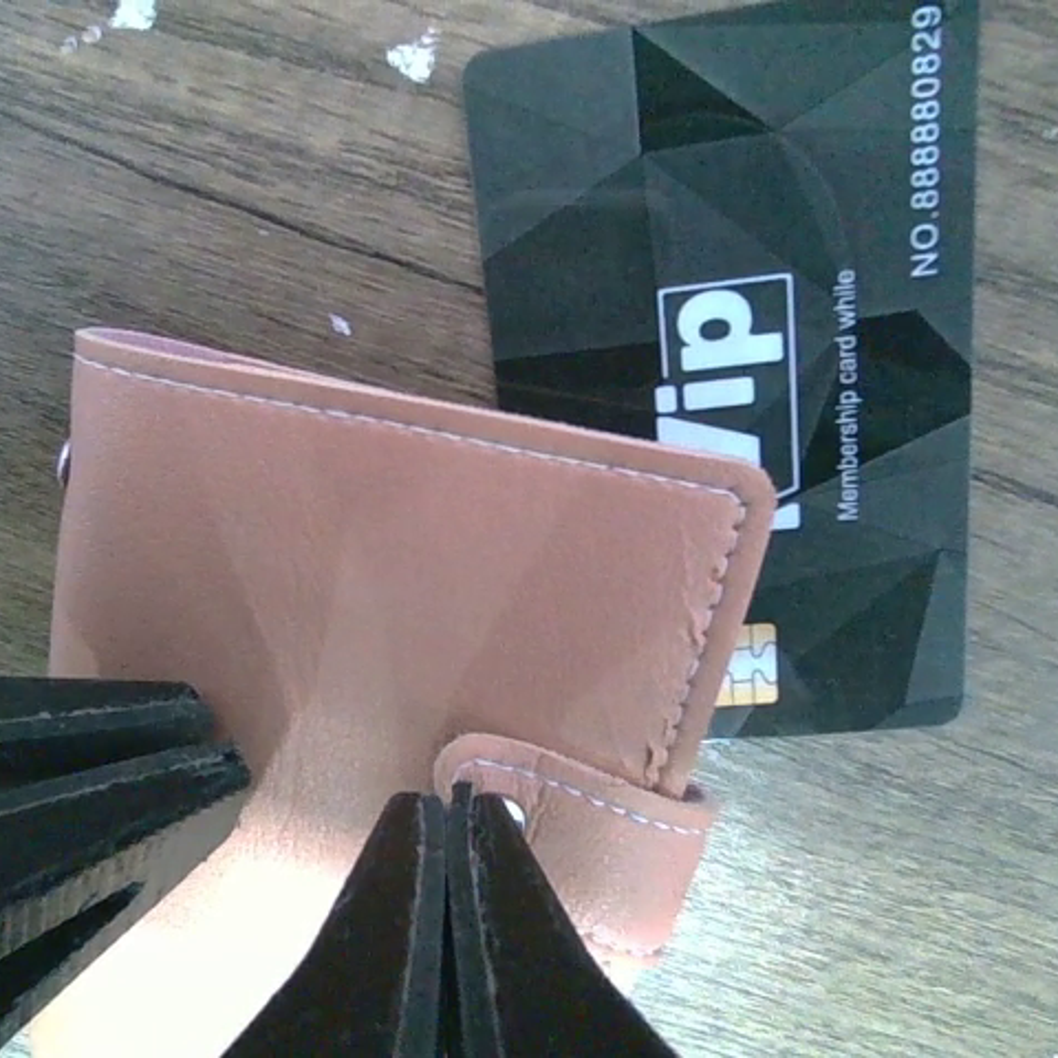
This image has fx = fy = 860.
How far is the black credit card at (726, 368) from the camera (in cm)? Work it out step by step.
Physical size ≈ 5.3 cm
Edges: (497, 368), (968, 368)
Size in the image = 968 − 497 = 471 px
Depth = focal length × physical size / size in the image = 860 × 5.3 / 471 = 9.7 cm
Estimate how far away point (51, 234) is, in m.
0.103
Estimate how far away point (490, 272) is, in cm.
9.8
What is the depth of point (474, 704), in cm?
9.2
